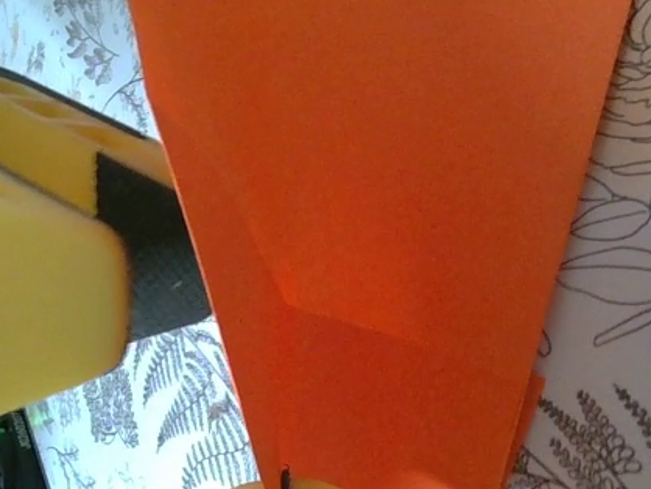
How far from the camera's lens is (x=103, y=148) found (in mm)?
88

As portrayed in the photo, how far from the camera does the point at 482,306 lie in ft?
0.32

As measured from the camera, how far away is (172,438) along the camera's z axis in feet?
0.66

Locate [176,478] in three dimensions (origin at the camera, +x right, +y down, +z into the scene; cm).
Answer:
(-5.1, 8.0, 19.9)

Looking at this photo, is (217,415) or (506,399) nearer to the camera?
(506,399)

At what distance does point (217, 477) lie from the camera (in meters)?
0.18

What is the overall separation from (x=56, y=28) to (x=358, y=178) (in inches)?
10.34

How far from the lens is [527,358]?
9.7cm

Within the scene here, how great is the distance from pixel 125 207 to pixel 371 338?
0.154ft

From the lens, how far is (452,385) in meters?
0.10

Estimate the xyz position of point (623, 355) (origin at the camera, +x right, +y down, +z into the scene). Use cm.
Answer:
(4.2, 1.6, 8.7)

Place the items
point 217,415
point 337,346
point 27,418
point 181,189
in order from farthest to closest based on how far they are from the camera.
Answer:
point 27,418
point 217,415
point 337,346
point 181,189

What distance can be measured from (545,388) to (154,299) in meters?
0.06

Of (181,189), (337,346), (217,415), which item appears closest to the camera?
(181,189)

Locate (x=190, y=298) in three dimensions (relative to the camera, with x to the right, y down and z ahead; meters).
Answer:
(-0.020, 0.008, 0.088)

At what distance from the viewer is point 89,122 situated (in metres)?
0.10

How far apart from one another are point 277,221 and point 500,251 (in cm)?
3.5

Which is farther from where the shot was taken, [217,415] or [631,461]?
[217,415]

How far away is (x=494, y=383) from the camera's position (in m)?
0.10

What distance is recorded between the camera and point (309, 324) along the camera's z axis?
0.348 feet

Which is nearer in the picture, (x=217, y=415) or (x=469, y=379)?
(x=469, y=379)
